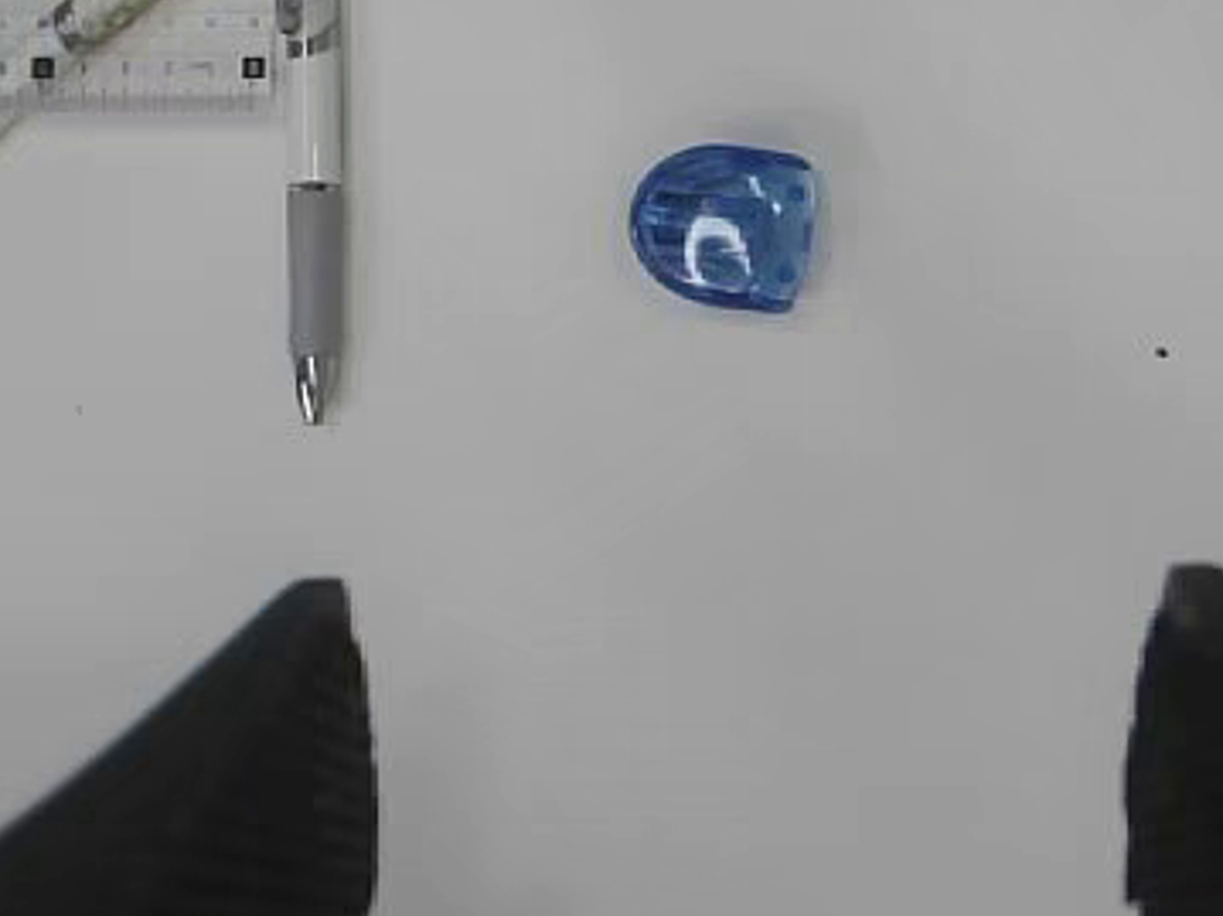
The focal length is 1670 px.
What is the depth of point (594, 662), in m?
0.386
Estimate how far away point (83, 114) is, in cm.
40.4
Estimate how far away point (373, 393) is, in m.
0.394
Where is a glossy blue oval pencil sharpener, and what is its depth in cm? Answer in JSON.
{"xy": [723, 223], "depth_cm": 37.1}
